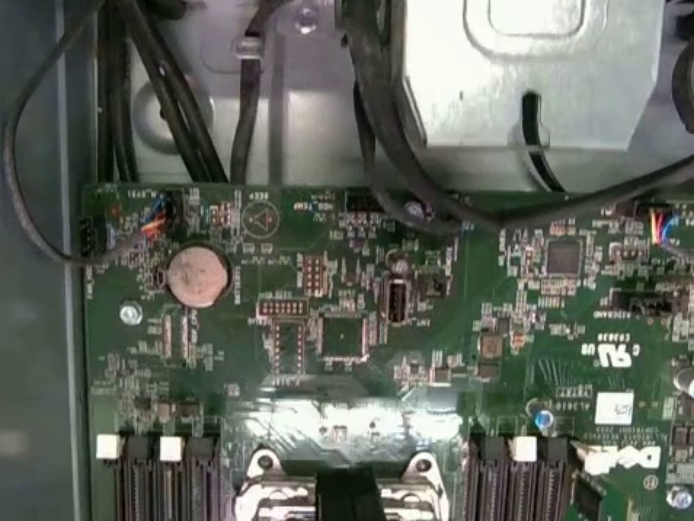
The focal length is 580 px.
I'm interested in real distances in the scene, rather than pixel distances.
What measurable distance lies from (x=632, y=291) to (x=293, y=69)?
139mm

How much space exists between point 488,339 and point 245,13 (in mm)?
140

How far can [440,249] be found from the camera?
0.644 ft

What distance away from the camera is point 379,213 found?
0.193 metres

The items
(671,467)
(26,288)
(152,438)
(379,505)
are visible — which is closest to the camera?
(379,505)

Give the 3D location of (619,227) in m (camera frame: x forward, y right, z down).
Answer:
(0.199, 0.091, -0.011)

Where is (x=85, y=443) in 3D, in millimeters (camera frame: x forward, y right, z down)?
(196, -91, 64)

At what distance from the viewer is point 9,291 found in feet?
0.487

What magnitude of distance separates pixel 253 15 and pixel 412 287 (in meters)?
0.106

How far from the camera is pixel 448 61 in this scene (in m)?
0.108

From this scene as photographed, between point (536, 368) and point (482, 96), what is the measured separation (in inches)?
4.86

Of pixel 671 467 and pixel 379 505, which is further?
pixel 671 467

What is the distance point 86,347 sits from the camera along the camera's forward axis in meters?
0.194

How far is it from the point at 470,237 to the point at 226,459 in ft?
0.376

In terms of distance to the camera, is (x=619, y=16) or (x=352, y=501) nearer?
(x=619, y=16)

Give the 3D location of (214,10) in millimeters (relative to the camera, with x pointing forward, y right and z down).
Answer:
(197, -46, -87)

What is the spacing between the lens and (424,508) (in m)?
0.188

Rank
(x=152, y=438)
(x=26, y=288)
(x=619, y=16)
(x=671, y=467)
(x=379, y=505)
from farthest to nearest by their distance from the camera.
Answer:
(x=671, y=467), (x=152, y=438), (x=26, y=288), (x=379, y=505), (x=619, y=16)

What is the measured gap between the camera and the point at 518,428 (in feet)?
0.677

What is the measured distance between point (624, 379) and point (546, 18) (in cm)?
14.4

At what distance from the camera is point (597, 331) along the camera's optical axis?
8.00 inches

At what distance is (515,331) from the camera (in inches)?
7.94

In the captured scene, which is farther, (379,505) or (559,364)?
(559,364)
